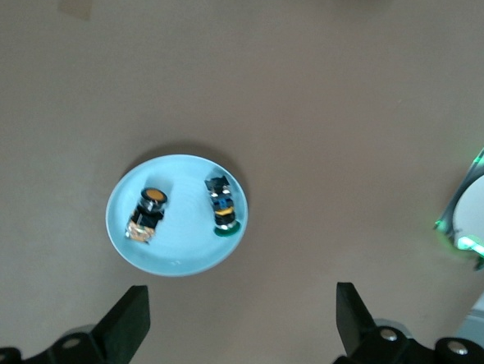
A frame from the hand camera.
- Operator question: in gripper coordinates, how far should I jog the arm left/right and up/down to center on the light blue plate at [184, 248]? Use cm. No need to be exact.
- The in-plane displacement from the gripper axis to the light blue plate at [184, 248] amounts to 11cm left and 8cm down.
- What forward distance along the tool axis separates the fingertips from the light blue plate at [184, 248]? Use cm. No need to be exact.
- 29cm from the fingertips.
